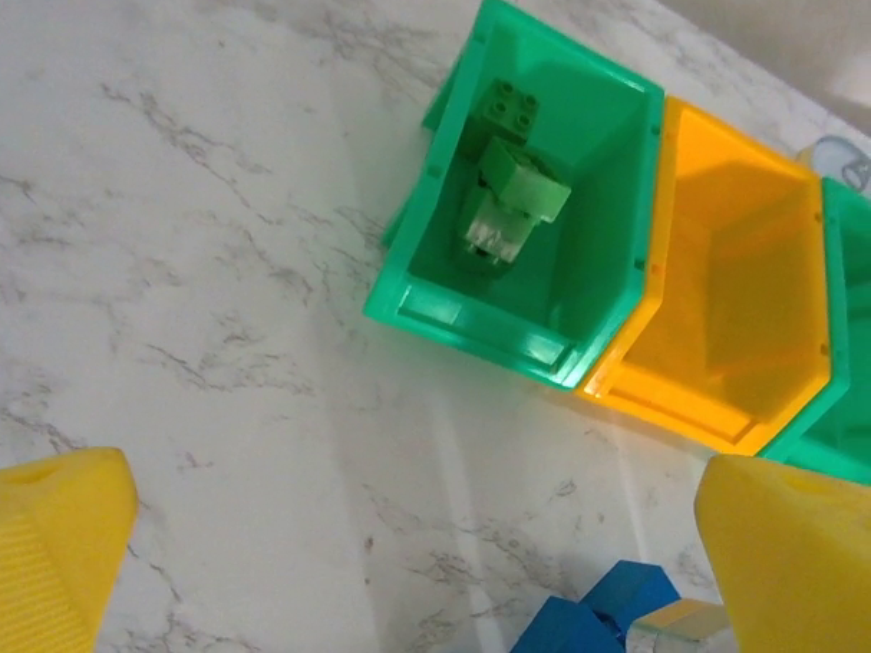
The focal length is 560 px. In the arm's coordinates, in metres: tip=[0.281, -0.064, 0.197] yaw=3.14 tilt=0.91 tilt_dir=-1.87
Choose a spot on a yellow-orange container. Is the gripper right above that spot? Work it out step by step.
Yellow-orange container: at (728, 293)
Spot straight below the gripper: (273, 493)
Offset right in the image ≈ 0.284 m
Offset up in the image ≈ 0.131 m
Image right, in the arm's axes = (cos(yaw), sin(yaw)) = (cos(3.14), sin(3.14)) = (-1.000, 0.002)
Image up, in the arm's axes = (-sin(yaw), cos(yaw)) = (-0.002, -1.000)
Move = offset right * image right + offset up * image up = 0.284 * (-1.000, 0.002) + 0.131 * (-0.002, -1.000) = (-0.284, -0.130) m
Goal = tip + move = (0.281, -0.064) + (-0.284, -0.130) = (-0.003, -0.194) m
Distance to move = sqrt((-0.284)^2 + (-0.130)^2) = 0.312 m
Lined up (within 0.02 m)? 0.312 >= 0.02, so no
